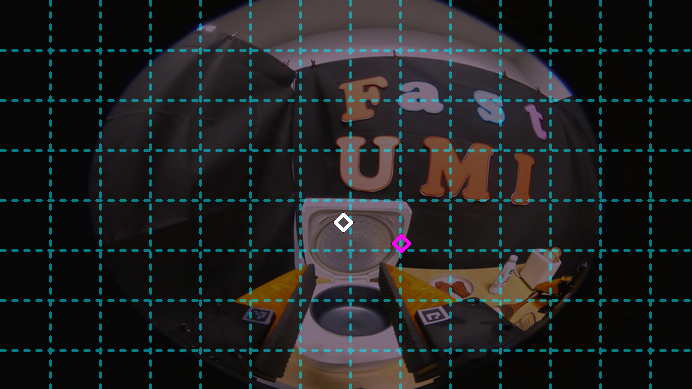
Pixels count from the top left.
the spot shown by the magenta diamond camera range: 361 mm
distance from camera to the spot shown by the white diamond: 366 mm
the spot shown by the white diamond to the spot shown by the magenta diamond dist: 142 mm
